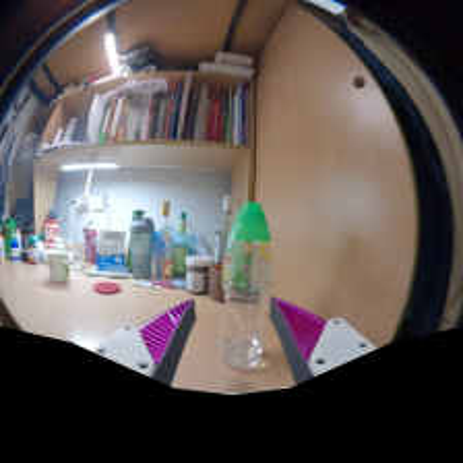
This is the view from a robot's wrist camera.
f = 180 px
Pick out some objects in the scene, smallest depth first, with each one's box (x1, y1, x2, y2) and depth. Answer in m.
- clear plastic bottle: [219, 203, 271, 370], 0.203 m
- red round coaster: [93, 283, 122, 294], 0.394 m
- book: [110, 95, 126, 141], 0.455 m
- brown cup: [209, 265, 223, 302], 0.468 m
- brown glass jar: [186, 256, 213, 296], 0.508 m
- book: [194, 85, 209, 141], 0.528 m
- clear plastic bottle: [151, 200, 174, 281], 0.557 m
- clear plastic bottle: [213, 196, 232, 265], 0.605 m

